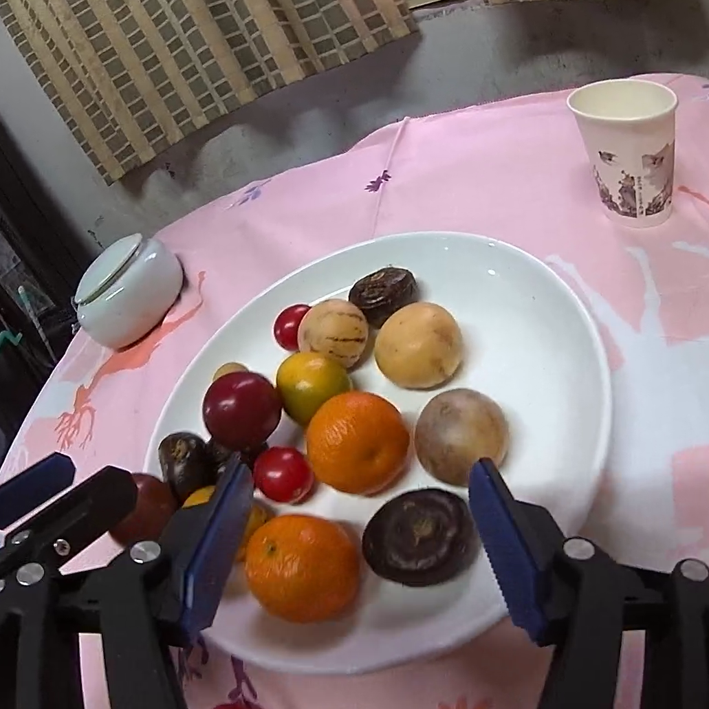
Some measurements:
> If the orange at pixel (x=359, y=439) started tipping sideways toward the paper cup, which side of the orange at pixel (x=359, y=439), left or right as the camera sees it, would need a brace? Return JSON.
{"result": "right"}
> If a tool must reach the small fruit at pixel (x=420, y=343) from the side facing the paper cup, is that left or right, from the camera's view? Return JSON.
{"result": "right"}
